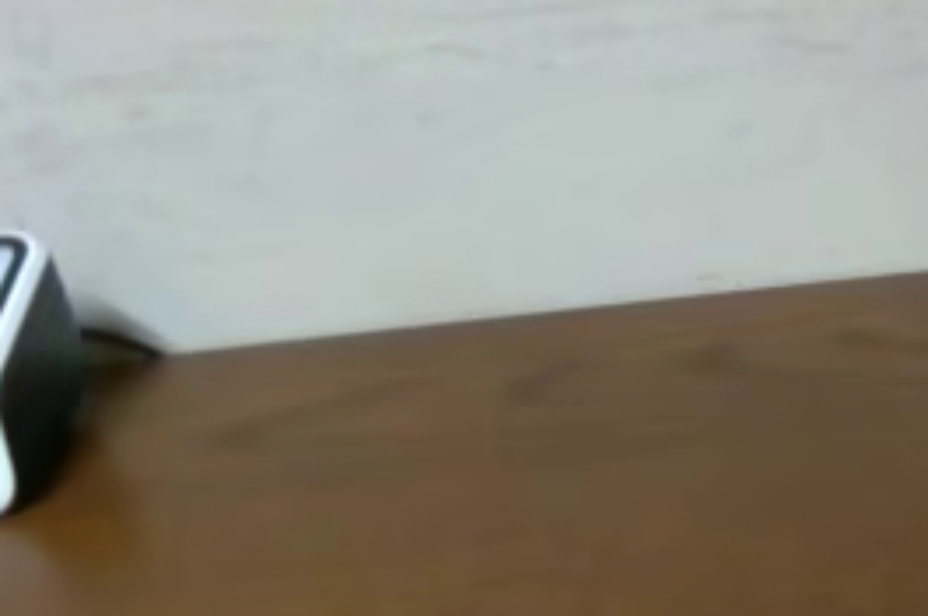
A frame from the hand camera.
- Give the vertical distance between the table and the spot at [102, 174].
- 0.095 m
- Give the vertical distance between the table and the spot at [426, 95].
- 0.117 m
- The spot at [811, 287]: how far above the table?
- 0.000 m
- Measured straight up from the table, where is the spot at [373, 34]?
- 0.147 m
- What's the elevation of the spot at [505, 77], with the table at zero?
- 0.121 m
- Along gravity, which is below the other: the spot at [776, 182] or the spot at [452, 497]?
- The spot at [452, 497]
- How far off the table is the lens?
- 0.241 m
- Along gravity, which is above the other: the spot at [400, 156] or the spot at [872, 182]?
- The spot at [400, 156]
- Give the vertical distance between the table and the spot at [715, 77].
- 0.111 m
